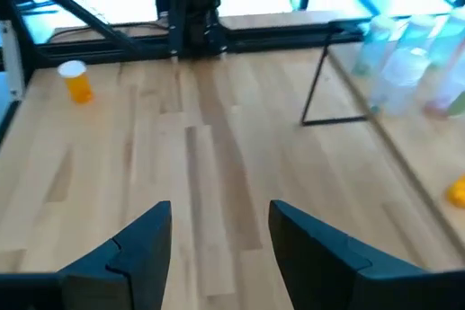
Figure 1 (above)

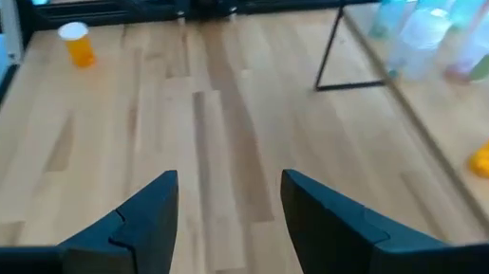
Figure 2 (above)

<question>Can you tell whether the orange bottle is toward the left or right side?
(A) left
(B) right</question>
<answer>(B) right</answer>
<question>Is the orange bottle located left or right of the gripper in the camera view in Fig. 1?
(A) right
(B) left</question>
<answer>(A) right</answer>
